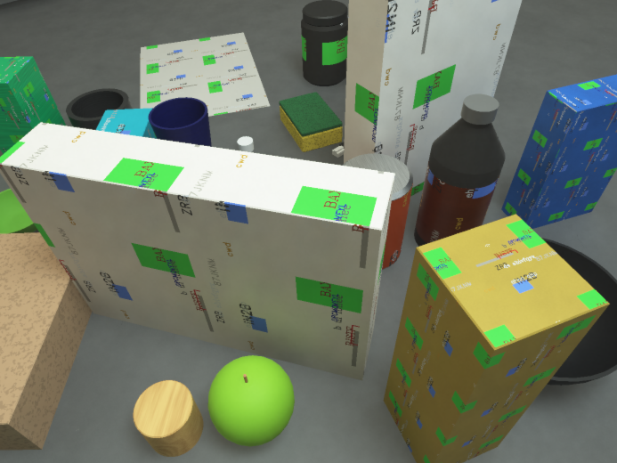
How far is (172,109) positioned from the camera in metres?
0.567

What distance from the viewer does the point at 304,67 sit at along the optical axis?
782 mm

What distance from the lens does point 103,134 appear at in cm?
35.6

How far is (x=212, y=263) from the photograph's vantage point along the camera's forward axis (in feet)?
1.152

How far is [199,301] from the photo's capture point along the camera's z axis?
0.398 meters

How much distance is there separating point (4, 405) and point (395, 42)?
445 millimetres

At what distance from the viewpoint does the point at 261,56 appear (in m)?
0.878

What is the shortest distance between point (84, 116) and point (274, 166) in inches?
20.84

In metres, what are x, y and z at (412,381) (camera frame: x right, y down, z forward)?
(0.074, 0.106, 0.325)

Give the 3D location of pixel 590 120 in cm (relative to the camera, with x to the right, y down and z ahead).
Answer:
(26.6, -10.4, 44.4)

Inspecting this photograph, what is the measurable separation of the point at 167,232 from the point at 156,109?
27.0 cm

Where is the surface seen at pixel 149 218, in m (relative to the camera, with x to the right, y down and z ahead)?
(-0.116, -0.009, 0.332)

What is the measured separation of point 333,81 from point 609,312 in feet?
1.764

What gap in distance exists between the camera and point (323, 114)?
0.671m

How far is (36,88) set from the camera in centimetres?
63.9

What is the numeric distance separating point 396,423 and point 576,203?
338mm

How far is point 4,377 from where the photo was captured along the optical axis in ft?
1.210
